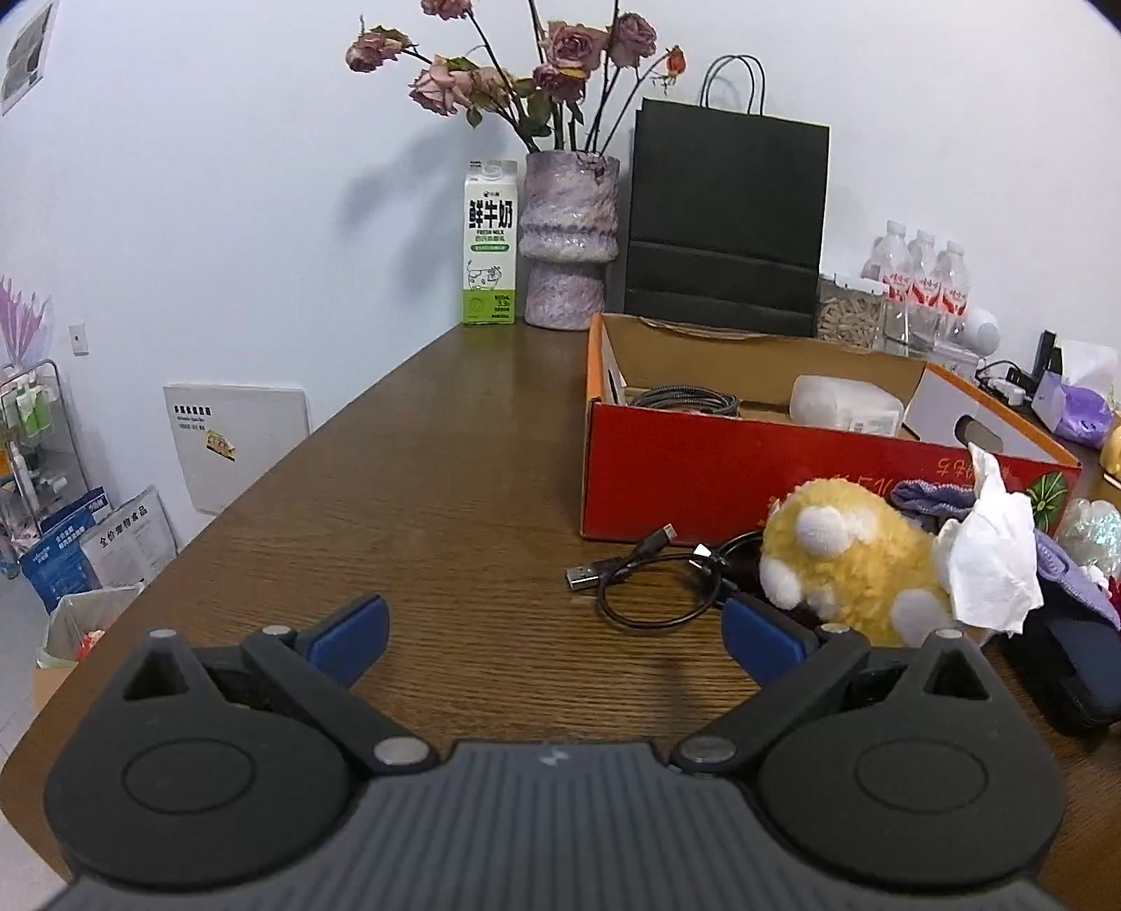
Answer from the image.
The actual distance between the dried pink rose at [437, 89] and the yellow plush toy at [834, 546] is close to 583 mm.
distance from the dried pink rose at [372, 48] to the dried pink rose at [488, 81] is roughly 164 mm
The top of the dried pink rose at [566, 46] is 384 mm above the table.
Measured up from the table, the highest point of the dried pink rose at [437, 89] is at 340 mm.
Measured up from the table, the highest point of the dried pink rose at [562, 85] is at 327 mm.
